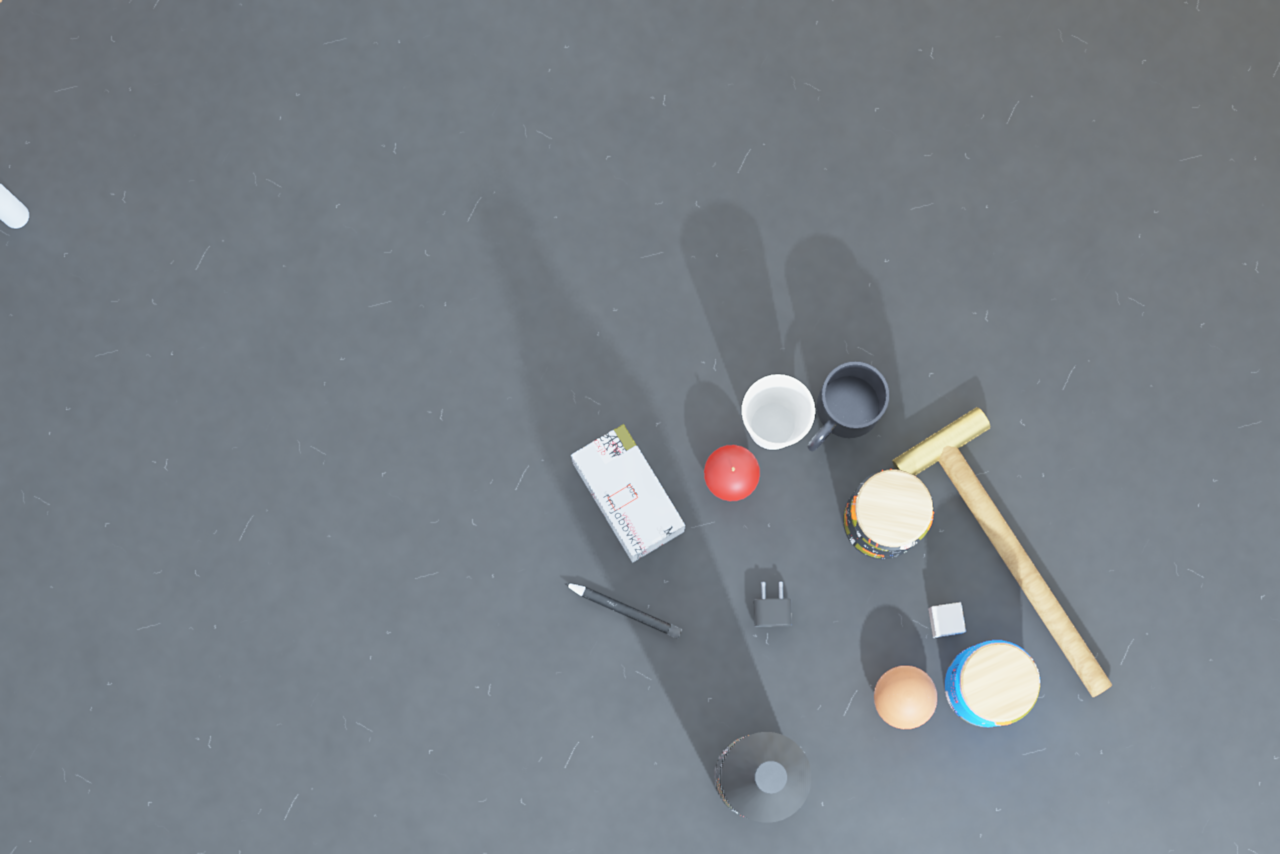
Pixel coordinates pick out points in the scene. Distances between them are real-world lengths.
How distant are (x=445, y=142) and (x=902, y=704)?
79.9cm

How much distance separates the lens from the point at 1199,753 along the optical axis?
2565 millimetres

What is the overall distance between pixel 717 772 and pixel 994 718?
0.955 ft

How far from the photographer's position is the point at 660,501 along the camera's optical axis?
8.311 feet

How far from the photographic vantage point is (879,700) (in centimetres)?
252.5

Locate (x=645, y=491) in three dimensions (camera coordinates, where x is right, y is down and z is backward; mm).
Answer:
(6, 69, -2535)

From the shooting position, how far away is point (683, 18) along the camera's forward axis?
2682 millimetres

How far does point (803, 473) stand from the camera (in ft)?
8.557

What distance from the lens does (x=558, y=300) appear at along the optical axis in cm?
263.6

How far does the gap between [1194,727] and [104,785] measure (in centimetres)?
117.4

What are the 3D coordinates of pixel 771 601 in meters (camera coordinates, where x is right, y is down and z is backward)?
(0.141, 0.188, -2.562)

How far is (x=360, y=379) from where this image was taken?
8.605 feet

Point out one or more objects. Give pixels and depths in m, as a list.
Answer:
- jar [992,684]: 2.464 m
- box [628,493]: 2.534 m

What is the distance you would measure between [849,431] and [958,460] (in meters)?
0.126

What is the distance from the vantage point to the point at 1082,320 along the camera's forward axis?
2.633 metres
